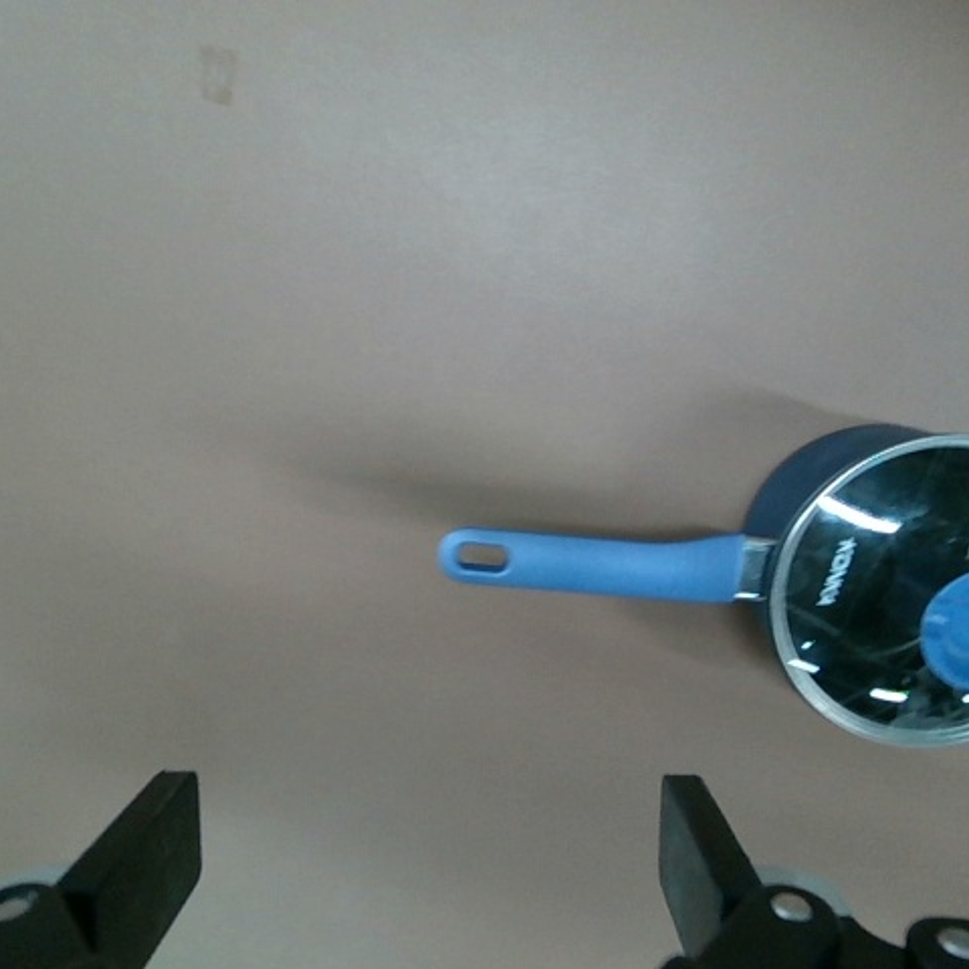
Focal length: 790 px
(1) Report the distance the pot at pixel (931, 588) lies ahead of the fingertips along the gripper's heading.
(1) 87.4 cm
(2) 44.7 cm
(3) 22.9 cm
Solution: 3
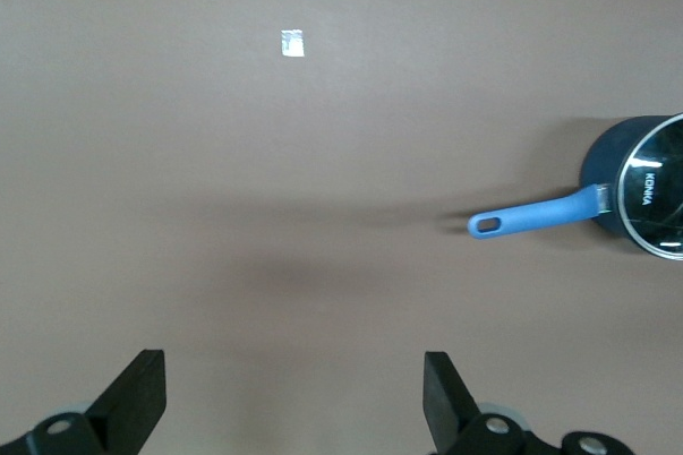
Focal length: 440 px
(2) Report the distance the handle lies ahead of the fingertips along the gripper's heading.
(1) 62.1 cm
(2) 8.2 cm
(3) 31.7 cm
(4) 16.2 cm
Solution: 3
